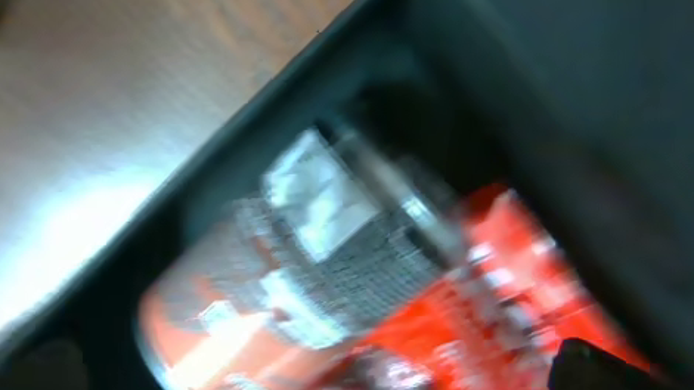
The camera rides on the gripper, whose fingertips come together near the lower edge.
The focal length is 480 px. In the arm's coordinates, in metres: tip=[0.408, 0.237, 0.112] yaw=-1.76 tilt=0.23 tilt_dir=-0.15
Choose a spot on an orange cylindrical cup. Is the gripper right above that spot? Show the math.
Orange cylindrical cup: pixel (275, 293)
Spot straight below the gripper: (316, 280)
Offset right in the image ≈ -0.012 m
Offset up in the image ≈ -0.004 m
Image right, in the arm's axes = (cos(yaw), sin(yaw)) = (cos(-1.76), sin(-1.76)) = (-0.188, -0.982)
Image up, in the arm's axes = (-sin(yaw), cos(yaw)) = (0.982, -0.188)
Move = offset right * image right + offset up * image up = -0.012 * (-0.188, -0.982) + (-0.004) * (0.982, -0.188) = (-0.002, 0.013) m
New position = tip + move = (0.408, 0.237) + (-0.002, 0.013) = (0.406, 0.250) m
Distance to move = sqrt((-0.002)^2 + 0.013^2) = 0.013 m
Lined up (within 0.02 m)? 0.013 < 0.02, so yes
